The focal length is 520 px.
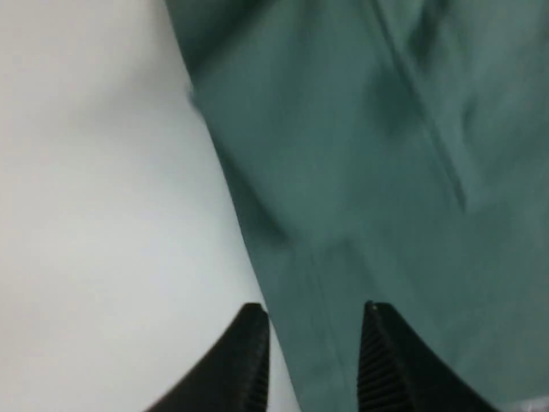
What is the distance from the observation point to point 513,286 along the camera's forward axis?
0.19 meters

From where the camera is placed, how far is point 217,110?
0.15 m

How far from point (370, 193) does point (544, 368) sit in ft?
0.40

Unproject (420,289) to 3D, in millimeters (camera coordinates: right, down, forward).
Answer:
(55, 32, 193)

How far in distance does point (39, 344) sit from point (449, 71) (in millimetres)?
180

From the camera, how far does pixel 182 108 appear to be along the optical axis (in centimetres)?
15.6

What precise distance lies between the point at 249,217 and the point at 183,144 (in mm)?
35

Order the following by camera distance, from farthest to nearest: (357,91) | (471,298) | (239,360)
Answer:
1. (471,298)
2. (357,91)
3. (239,360)

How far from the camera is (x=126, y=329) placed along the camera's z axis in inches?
8.01

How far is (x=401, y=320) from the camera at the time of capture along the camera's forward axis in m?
0.10

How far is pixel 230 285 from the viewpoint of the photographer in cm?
19.1

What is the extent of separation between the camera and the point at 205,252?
0.18 metres

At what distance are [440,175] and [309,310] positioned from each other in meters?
0.07

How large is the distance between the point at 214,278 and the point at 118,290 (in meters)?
0.04

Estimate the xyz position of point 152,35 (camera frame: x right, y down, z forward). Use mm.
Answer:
(-33, -47, 146)

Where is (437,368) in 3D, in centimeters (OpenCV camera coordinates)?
(2.7, 2.7, 8.5)

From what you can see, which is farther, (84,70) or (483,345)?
(483,345)

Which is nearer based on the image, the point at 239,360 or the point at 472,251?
the point at 239,360

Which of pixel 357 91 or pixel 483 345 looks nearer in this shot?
pixel 357 91

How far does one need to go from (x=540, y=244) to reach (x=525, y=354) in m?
0.06

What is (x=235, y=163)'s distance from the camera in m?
0.16

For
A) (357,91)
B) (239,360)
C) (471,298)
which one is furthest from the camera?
(471,298)

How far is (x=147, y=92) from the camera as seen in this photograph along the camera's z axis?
0.15 meters
